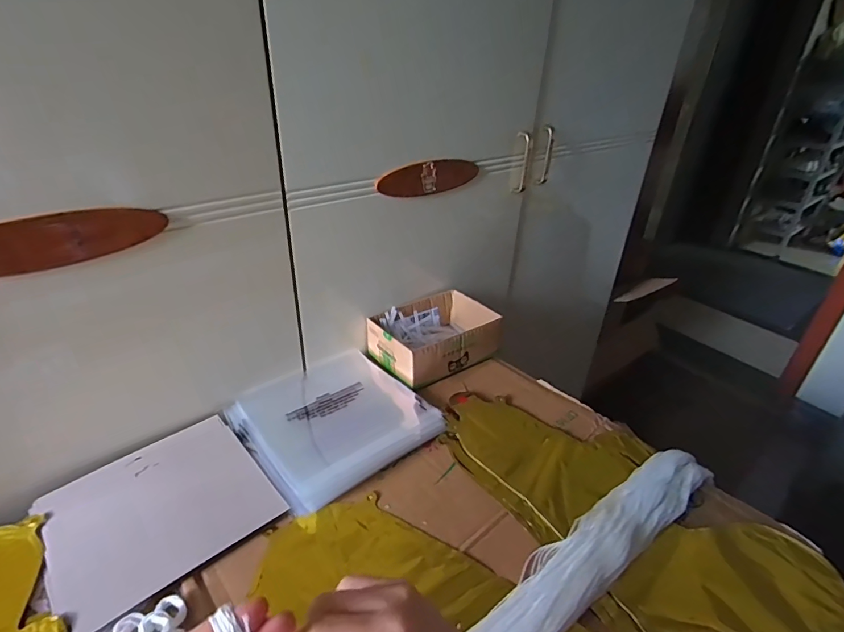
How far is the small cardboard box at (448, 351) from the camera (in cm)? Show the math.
Opposite edges: (378, 363), (498, 313)
Real size ~ 21.2 cm
Size in pixels = sqrt((498 - 378)**2 + (363 - 313)**2) = 130 px
Focal length ~ 450 px
Distance = focal length * real size / size in pixels = 450 * 21.2 / 130 = 73.4 cm
